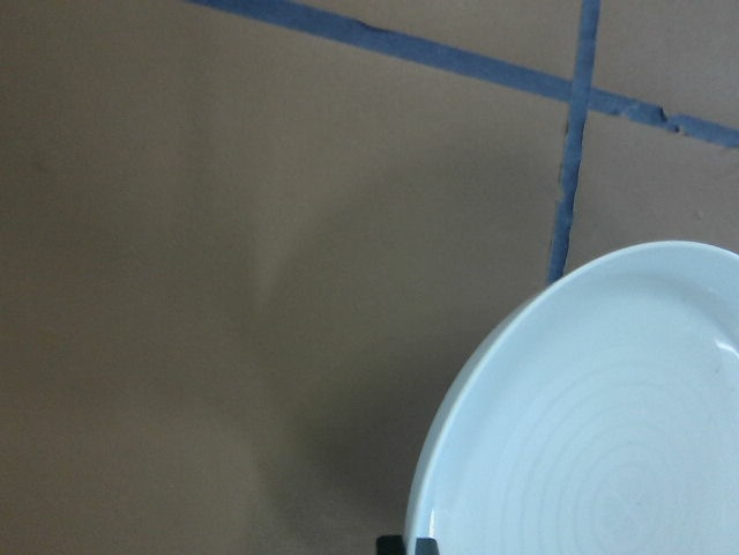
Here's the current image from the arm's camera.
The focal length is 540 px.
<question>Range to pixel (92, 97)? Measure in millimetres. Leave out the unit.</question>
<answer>169</answer>
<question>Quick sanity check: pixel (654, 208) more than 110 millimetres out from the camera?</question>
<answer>Yes.</answer>
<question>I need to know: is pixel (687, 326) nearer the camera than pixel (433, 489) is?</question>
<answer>No.</answer>
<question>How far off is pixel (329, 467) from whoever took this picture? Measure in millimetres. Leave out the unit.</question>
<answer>205</answer>
